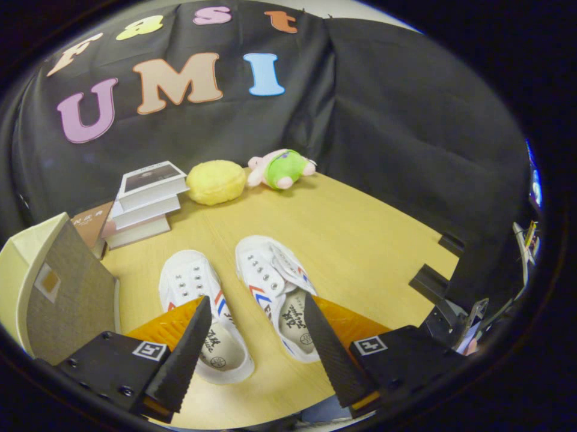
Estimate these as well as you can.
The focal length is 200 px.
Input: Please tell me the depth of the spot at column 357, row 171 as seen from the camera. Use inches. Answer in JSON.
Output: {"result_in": 40.9}
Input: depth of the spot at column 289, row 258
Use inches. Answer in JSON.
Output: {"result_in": 10.3}
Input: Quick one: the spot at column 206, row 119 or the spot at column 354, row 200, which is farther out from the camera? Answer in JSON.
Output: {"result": "spot at column 206, row 119"}
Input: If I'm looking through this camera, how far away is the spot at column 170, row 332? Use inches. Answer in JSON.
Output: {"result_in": 3.0}
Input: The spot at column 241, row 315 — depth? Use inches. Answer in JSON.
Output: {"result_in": 8.8}
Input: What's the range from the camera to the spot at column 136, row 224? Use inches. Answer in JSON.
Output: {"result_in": 13.4}
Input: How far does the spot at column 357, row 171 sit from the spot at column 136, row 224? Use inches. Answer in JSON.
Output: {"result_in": 41.4}
